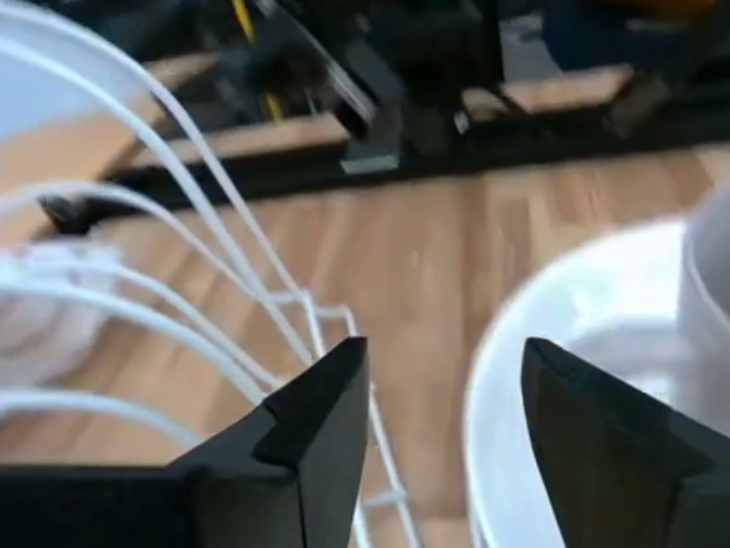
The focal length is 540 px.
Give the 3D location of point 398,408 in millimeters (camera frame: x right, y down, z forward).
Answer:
(19, 74, 297)

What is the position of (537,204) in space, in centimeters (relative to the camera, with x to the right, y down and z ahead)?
(13.3, -5.4, 40.8)

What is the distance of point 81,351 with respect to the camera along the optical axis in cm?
39.1

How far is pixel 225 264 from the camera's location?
0.445 metres

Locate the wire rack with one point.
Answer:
(148, 283)

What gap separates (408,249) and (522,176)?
0.402 feet

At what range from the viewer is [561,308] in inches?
9.58

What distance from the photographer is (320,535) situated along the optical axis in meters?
0.068

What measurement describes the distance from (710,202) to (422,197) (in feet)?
0.981

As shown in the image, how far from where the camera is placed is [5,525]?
3.6cm

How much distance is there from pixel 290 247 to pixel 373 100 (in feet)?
0.634

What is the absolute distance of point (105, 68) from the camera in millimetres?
238

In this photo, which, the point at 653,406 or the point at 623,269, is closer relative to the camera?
the point at 653,406

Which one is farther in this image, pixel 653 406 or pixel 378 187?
pixel 378 187

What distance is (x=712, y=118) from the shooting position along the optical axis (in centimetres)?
40.4

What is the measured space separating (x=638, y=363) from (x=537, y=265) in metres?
0.129

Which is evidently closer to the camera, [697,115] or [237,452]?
[237,452]

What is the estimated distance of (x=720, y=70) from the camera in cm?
43.3
